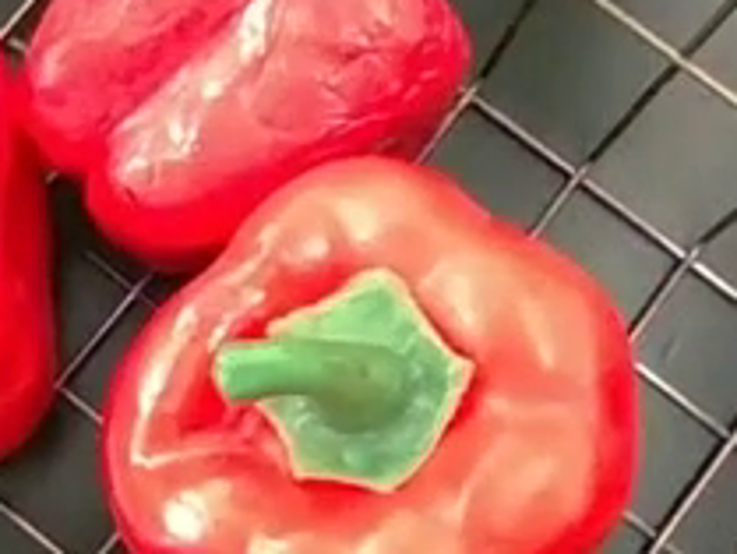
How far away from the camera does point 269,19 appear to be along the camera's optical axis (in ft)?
0.597

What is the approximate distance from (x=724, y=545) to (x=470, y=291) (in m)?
0.110

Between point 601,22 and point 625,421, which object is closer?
point 625,421

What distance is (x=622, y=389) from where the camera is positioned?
0.531 feet

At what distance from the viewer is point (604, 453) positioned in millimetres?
158

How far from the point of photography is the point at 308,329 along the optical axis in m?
0.158

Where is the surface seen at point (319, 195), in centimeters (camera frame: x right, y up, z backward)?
(-0.8, 1.2, -16.7)

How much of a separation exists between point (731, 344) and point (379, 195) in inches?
4.42

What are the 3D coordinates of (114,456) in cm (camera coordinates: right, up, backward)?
(-3.7, -2.6, -16.3)

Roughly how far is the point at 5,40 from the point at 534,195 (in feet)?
0.383

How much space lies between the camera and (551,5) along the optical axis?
0.843 ft

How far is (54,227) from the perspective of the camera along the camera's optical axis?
23.3 cm

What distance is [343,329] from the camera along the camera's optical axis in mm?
157

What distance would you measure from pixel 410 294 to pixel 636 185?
10.6 centimetres

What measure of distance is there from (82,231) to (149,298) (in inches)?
0.78

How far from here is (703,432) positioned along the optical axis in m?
0.241

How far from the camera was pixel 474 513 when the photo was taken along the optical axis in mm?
153

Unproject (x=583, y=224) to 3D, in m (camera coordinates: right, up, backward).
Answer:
(0.044, 0.011, -0.247)

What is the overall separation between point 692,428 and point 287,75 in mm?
117
